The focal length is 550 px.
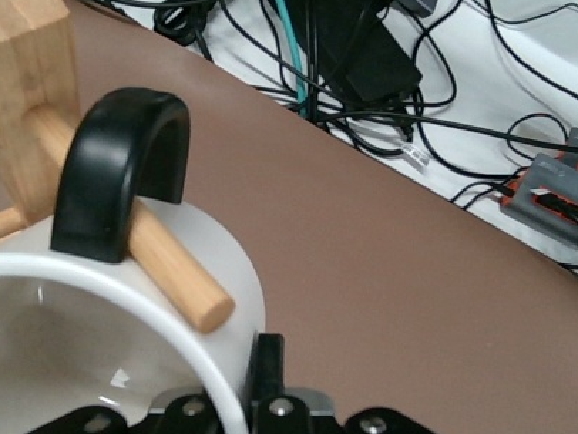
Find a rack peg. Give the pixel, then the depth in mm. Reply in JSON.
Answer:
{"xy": [170, 271], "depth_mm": 113}

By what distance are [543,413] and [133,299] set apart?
47.9 centimetres

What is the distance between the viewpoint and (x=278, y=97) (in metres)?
0.55

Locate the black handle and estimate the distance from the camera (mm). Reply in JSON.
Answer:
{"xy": [117, 165], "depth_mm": 112}

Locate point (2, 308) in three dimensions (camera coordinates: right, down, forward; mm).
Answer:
(-83, 26, 159)

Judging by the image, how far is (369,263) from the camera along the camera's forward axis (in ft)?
1.64

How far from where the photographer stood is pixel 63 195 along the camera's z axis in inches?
4.42

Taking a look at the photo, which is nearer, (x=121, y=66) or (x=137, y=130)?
(x=137, y=130)

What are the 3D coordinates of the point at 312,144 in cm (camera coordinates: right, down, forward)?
(2.2, -7.0, 52.9)

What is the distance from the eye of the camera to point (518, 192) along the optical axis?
550mm

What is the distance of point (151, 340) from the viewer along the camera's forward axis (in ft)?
0.56

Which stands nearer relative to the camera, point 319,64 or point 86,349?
point 86,349

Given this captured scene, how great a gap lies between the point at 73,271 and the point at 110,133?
29 mm

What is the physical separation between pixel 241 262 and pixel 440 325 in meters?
0.37

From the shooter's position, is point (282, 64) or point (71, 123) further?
point (282, 64)

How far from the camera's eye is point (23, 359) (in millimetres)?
174

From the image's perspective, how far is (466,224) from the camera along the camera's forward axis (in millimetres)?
541

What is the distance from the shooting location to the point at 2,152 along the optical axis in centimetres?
14.8

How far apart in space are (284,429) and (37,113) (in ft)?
0.32
